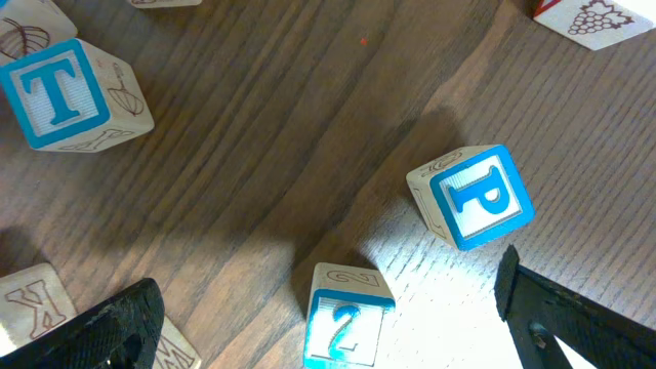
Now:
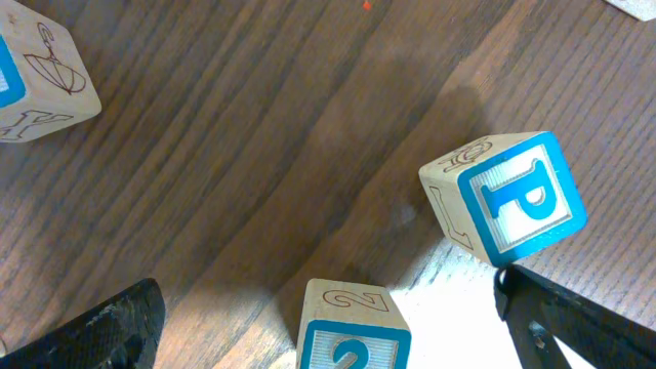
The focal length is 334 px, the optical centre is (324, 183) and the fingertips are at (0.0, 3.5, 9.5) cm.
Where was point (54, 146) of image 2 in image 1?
[118, 154]
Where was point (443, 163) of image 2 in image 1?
[423, 169]
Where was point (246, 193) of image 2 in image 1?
[266, 192]
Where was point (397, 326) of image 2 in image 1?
[384, 295]
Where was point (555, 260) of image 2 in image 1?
[523, 250]
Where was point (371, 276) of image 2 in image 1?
[368, 259]
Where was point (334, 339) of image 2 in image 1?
[335, 304]
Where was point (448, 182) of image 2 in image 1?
[424, 185]
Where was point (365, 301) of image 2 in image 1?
[361, 279]
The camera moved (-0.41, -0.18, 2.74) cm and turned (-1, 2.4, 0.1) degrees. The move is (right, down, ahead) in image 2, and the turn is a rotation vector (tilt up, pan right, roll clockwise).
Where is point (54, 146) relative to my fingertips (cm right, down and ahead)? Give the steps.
Match in image 1: (118, 154)
Lens distortion: small
Without the rotation = (118, 154) rotated by (1, -2.4, -0.1) degrees = (98, 148)
Parallax in x = 98 − 54 = 44 px
Pixels from centre = 98 − 324 = -226 px
Depth = (focal length × move right − pixels from centre × move ahead) / parallax = (334 × (-0.41) − (-226) × 2.74) / 44 = (-136.94 − (-619.24)) / 44 = 482.3 / 44 = 11.0 cm
Right of the camera = (x − centre x) × depth / focal length = (54 − 324) × 11.0 / 334 = -8.9 cm
Down from the camera = (y − centre y) × depth / focal length = (146 − 183) × 11.0 / 334 = -1.2 cm
From the fingertips = (right, down, depth) − fingertips = (-8.9, -1.2, 11.0) − (0.0, 3.5, 9.5) = (-8.9, -4.7, 1.5) cm
If I closed now, would that point be between the fingertips? no
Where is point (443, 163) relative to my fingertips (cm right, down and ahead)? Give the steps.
Match in image 1: (423, 169)
Lens distortion: small
Without the rotation = (423, 169) rotated by (1, -2.4, -0.1) degrees = (408, 163)
Parallax in x = 408 − 443 = -35 px
Pixels from centre = 408 − 324 = 84 px
Depth = (focal length × move right − pixels from centre × move ahead) / parallax = (334 × (-0.41) − 84 × 2.74) / (-35) = (-136.94 − 230.16) / (-35) = -367.1 / (-35) = 10.5 cm
Right of the camera = (x − centre x) × depth / focal length = (443 − 324) × 10.5 / 334 = 3.7 cm
Down from the camera = (y − centre y) × depth / focal length = (163 − 183) × 10.5 / 334 = -0.6 cm
From the fingertips = (right, down, depth) − fingertips = (3.7, -0.6, 10.5) − (0.0, 3.5, 9.5) = (3.7, -4.1, 1.0) cm
If I closed now, would that point be between the fingertips? no
